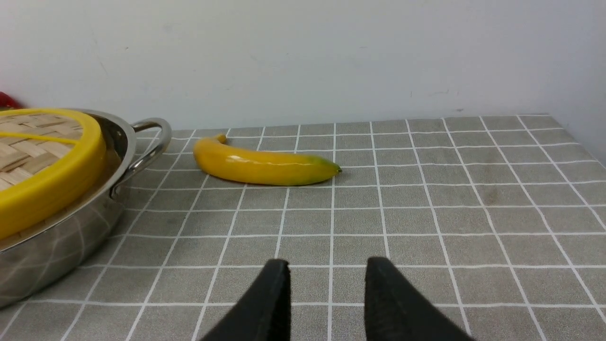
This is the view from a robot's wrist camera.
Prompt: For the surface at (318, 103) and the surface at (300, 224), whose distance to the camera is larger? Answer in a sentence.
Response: The surface at (318, 103) is the more distant one.

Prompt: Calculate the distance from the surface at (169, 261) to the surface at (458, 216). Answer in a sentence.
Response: They're about 26.2 cm apart.

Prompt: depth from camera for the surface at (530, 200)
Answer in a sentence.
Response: The depth is 41.4 cm.

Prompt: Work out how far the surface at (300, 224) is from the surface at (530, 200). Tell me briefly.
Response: 22.1 cm or so.

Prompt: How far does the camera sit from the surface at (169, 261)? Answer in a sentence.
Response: It's roughly 36.8 cm from the lens.

